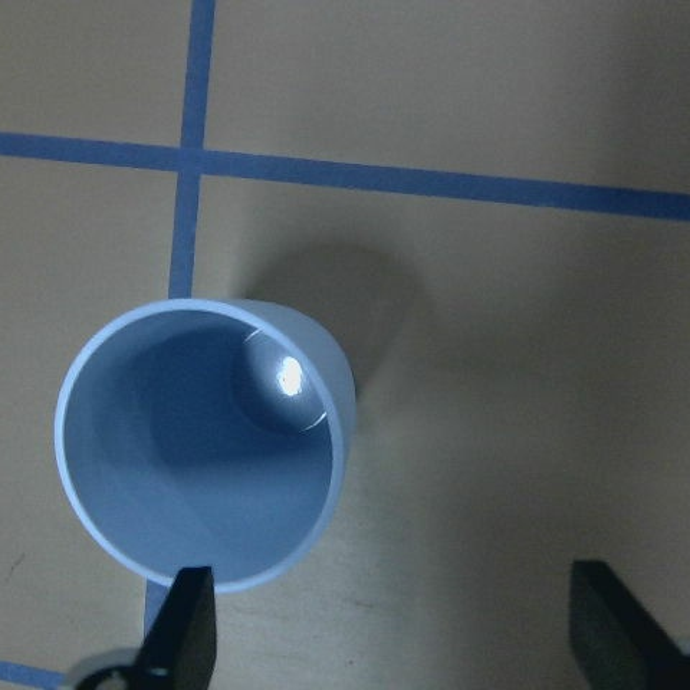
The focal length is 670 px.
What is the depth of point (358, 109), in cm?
24.9
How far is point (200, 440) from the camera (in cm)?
24.6
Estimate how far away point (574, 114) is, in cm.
23.7
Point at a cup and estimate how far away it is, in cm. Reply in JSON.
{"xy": [207, 410], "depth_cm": 25.6}
